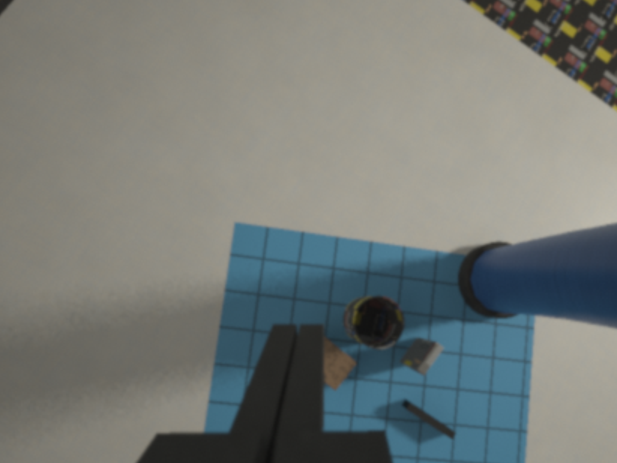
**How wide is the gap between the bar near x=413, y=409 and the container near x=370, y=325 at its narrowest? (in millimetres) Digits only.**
74

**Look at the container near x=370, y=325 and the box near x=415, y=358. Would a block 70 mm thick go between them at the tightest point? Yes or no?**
no

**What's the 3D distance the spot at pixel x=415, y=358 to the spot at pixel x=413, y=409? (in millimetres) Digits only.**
61

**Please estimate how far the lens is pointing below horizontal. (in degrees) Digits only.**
79

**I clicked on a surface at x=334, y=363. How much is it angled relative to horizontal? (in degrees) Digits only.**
0

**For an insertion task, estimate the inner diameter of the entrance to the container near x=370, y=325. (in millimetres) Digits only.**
49

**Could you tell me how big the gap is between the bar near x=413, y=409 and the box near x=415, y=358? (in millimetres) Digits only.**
36

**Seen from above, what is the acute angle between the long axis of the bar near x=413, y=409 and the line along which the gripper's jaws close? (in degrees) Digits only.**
34

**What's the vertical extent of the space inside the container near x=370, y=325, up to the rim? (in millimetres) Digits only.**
57

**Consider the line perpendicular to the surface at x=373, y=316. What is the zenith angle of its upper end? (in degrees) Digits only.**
0

